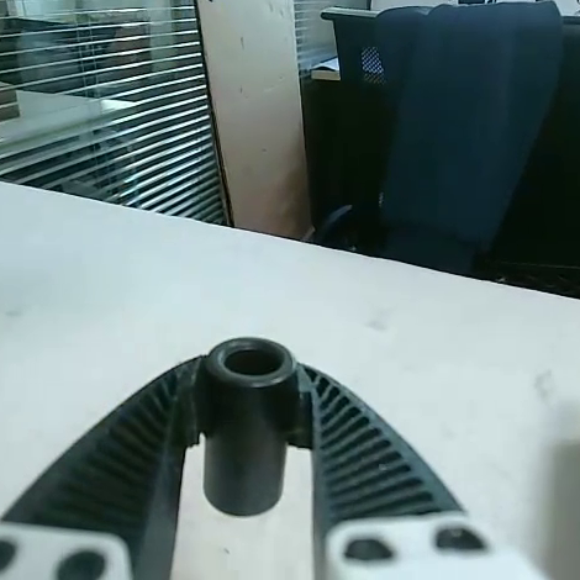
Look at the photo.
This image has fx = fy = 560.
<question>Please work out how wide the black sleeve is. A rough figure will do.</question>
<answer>22 mm</answer>
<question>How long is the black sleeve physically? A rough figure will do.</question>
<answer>43 mm</answer>
